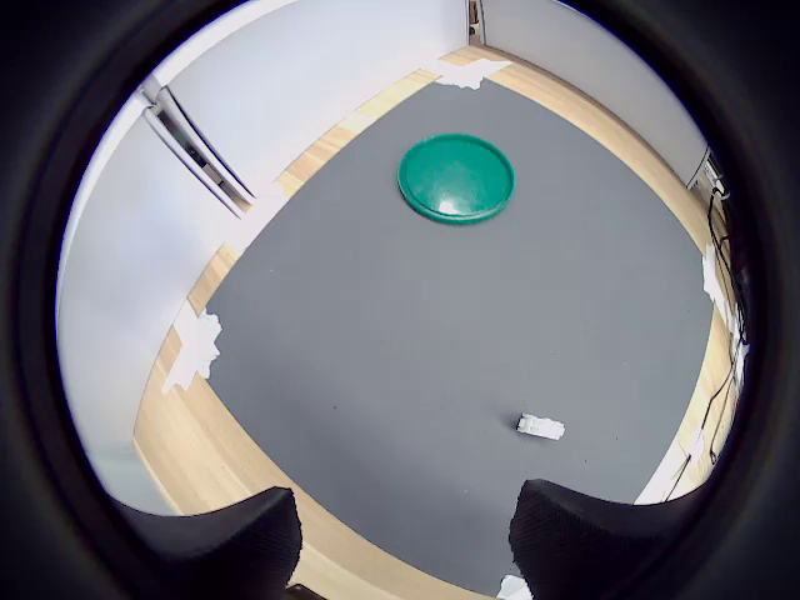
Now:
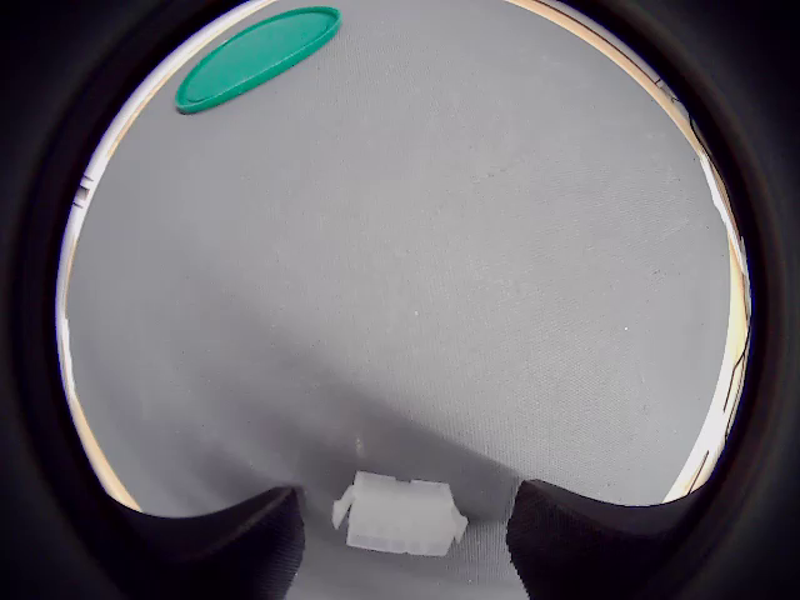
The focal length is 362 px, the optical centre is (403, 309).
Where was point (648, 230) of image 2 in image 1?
[640, 322]
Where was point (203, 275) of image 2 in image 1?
[465, 326]
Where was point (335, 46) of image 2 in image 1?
[516, 206]
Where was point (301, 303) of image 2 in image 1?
[513, 344]
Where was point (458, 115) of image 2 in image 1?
[571, 271]
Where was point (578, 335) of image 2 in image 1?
[603, 365]
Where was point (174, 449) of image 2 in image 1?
[417, 413]
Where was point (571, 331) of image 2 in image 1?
[601, 363]
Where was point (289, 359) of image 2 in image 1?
[505, 366]
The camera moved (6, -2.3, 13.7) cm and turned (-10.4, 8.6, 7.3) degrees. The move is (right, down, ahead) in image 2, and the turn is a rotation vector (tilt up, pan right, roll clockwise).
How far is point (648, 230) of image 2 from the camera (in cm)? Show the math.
Same point in image 1: (640, 322)
Lens distortion: too large to triangulate
Depth by eye ~ 8.6 cm
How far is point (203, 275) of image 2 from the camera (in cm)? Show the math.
Same point in image 1: (465, 326)
Lens distortion: too large to triangulate
Depth by eye ~ 8.3 cm
